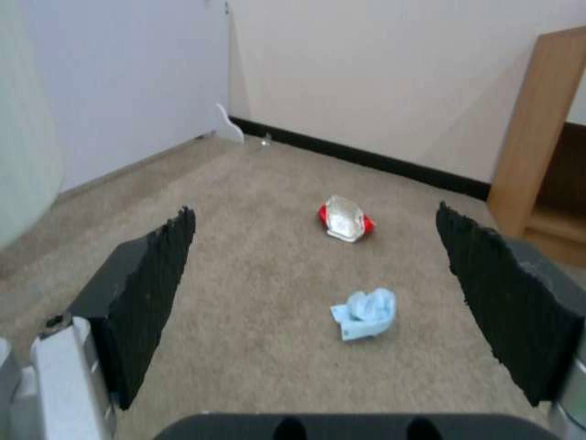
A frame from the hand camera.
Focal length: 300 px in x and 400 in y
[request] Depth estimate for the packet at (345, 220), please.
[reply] 772 mm.
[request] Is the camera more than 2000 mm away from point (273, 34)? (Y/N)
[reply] N.
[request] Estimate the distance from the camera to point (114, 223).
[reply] 691 mm.
